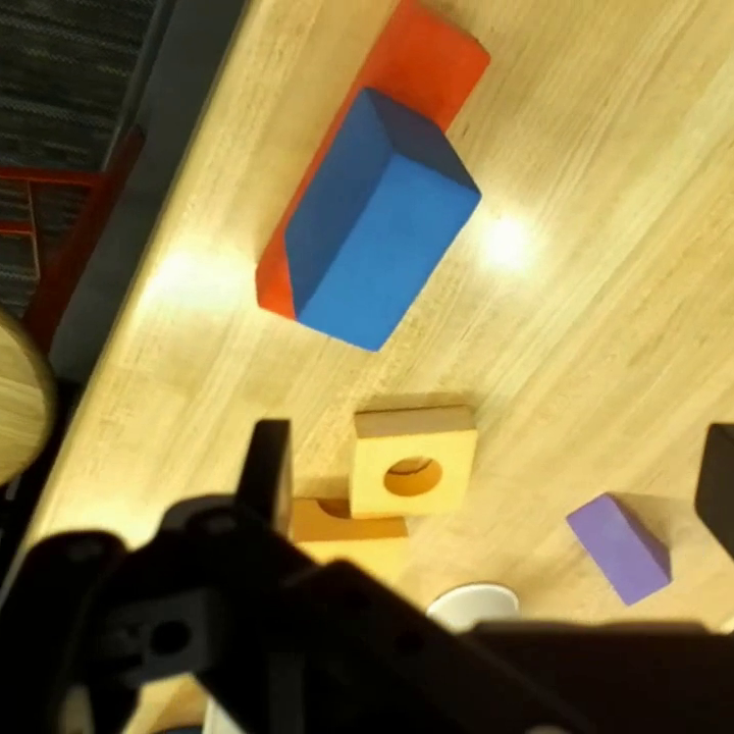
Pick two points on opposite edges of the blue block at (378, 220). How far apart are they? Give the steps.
True size ≈ 9.4 cm
Edge pixels: (319, 330), (431, 123)
Size in pixels = √((431 - 319)² + (330 - 123)²) = 235 px
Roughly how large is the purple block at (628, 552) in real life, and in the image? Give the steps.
True size ≈ 7.6 cm
Edge pixels: (591, 501), (655, 590)
Size in pixels = √((655 - 591)² + (590 - 501)²) = 110 px
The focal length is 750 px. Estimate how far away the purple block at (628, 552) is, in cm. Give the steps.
Depth = focal length × true size / size in pixels = 750 × 7.6 / 110 = 51.8 cm
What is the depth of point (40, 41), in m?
1.22
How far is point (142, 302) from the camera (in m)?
0.40
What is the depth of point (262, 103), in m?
0.35
